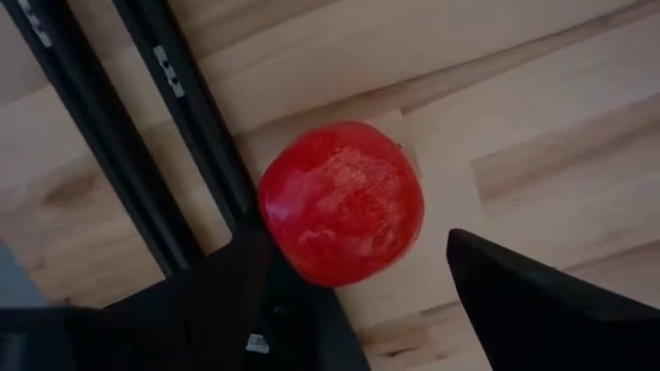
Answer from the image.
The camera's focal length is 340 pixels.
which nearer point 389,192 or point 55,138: point 389,192
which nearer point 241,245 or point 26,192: point 241,245
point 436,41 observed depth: 19.0 cm
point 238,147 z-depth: 21.2 cm
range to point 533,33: 18.7 cm
